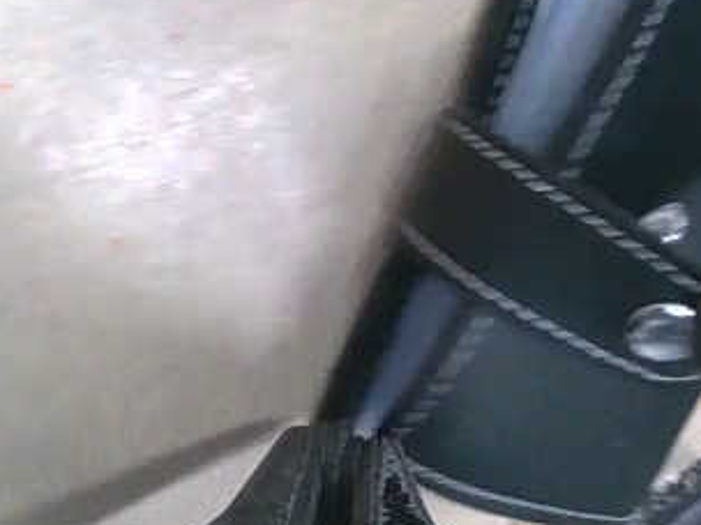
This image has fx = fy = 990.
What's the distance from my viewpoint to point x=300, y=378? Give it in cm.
15.7 cm
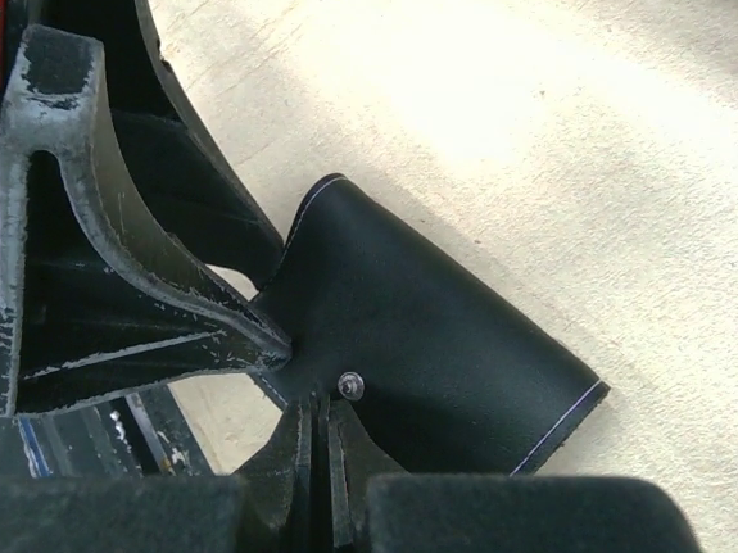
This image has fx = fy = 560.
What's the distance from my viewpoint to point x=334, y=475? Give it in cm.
8.6 cm
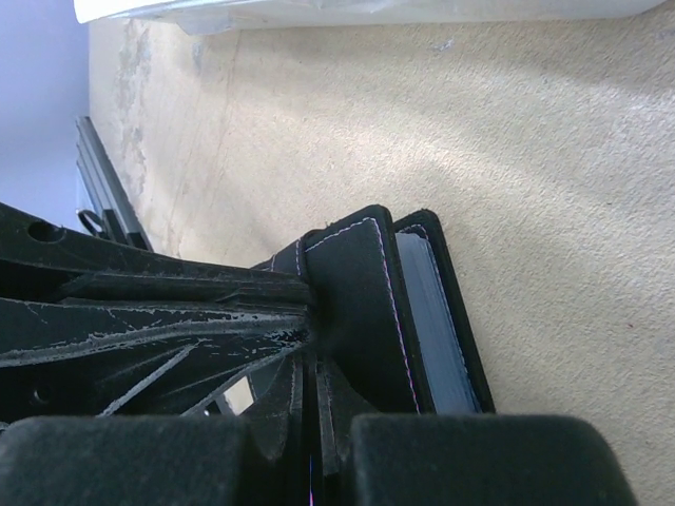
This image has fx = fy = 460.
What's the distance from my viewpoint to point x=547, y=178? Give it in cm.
11.1 cm
